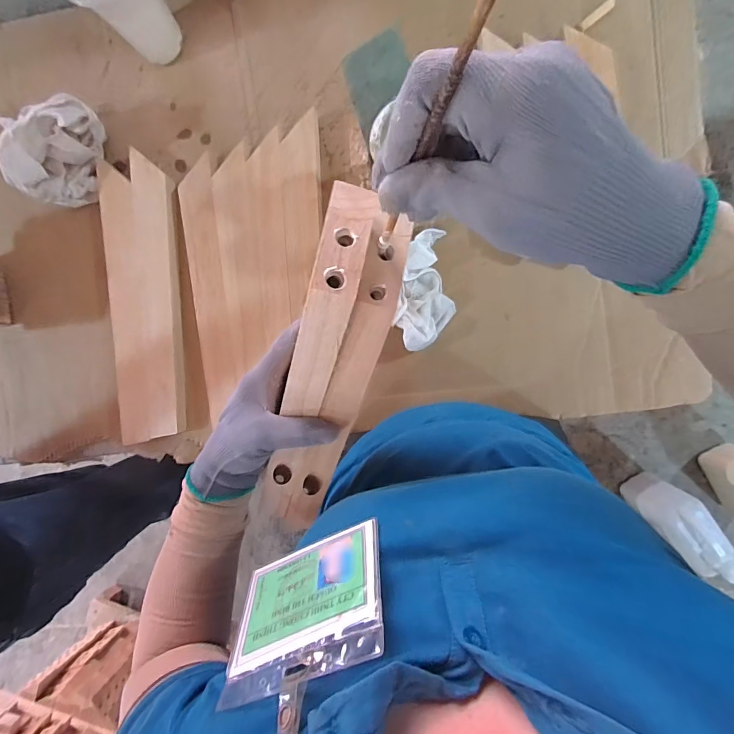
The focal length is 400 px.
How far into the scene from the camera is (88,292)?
2.166ft

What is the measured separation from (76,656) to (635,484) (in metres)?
1.887

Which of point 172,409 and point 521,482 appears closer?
point 521,482

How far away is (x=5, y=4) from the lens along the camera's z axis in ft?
2.129

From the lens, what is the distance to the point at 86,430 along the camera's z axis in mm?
675

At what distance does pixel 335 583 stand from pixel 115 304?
594mm

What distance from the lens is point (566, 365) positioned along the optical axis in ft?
1.953

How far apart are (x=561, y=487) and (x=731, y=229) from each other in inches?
6.37

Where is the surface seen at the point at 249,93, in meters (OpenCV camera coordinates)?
(-0.183, -0.425, 0.628)

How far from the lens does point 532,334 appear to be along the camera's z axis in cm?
59.2

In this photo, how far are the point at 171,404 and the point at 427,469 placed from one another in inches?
18.09

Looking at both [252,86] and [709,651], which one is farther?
[252,86]

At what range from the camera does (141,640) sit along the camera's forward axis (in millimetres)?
347

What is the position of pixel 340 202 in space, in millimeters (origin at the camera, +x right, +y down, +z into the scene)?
(-16, -102, 250)

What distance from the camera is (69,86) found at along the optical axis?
649mm

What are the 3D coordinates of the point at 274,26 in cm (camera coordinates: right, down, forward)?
(-14.1, -52.1, 62.0)

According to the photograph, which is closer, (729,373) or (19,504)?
(729,373)

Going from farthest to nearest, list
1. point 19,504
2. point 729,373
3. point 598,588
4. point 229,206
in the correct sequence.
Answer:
point 19,504 > point 229,206 > point 729,373 > point 598,588

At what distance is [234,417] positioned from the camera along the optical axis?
31.6 centimetres

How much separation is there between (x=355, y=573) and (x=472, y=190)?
0.210 meters

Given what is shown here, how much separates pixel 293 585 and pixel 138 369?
0.507 m

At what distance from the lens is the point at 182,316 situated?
0.646 m

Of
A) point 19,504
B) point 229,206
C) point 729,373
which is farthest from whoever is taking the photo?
point 19,504
